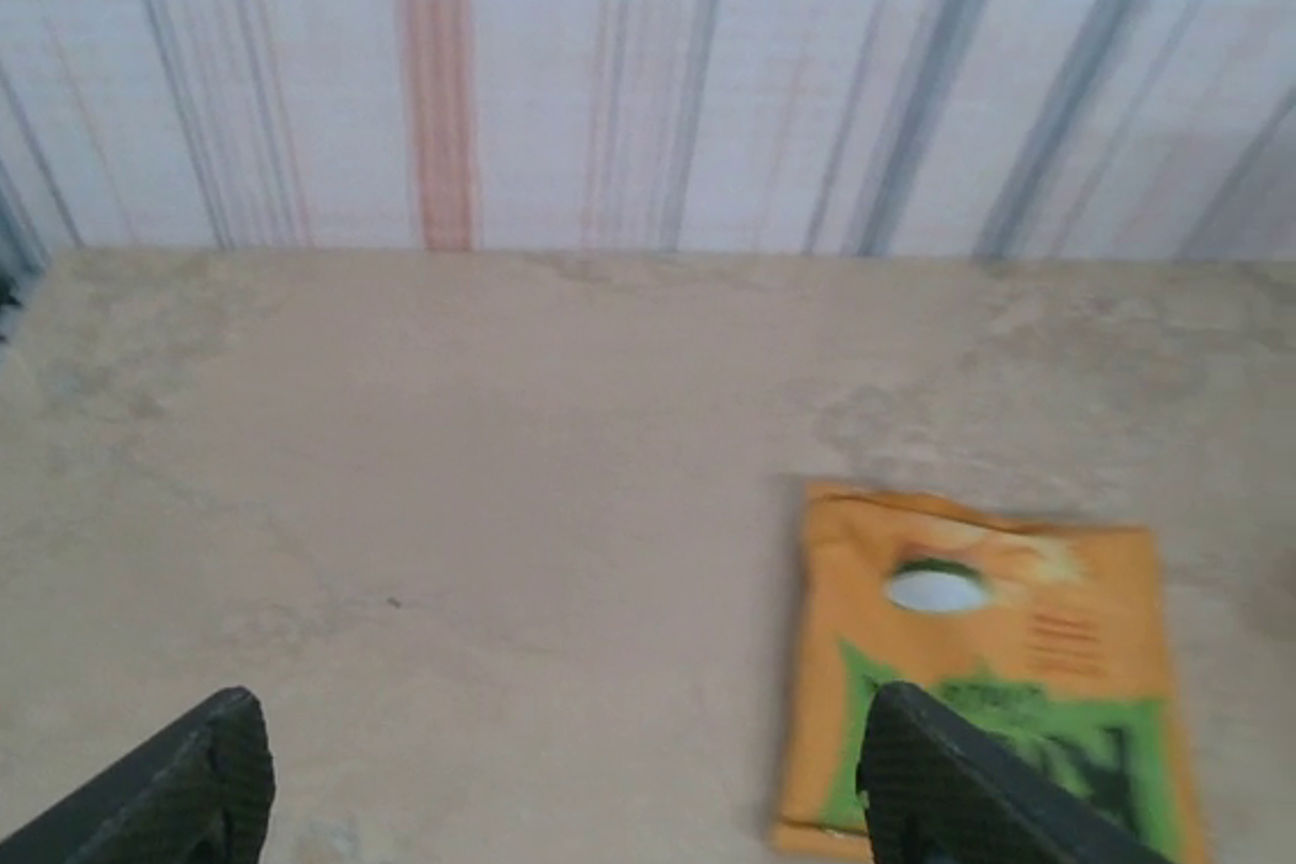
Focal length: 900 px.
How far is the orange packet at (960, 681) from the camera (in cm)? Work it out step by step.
Real size ≈ 14.8 cm
Edge pixels: (790, 665), (1176, 703)
Size in the image = √((1176 - 790)² + (703 - 665)²) = 388 px
Depth = focal length · real size / size in the image = 900 · 14.8 / 388 = 34.3 cm
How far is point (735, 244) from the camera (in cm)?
56.7
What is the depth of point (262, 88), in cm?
47.9
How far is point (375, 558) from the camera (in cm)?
41.9
